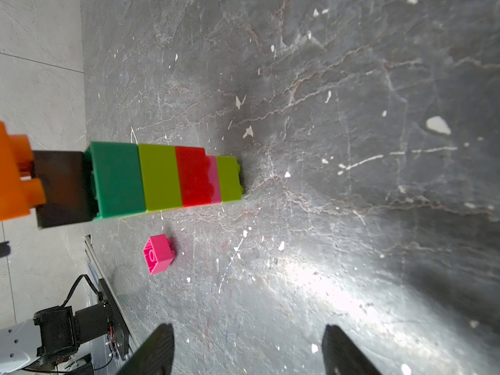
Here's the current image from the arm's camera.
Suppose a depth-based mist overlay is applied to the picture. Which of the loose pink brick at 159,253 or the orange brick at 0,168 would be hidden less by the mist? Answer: the orange brick
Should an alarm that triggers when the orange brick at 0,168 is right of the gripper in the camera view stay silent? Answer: yes
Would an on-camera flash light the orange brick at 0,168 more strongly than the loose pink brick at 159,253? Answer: yes
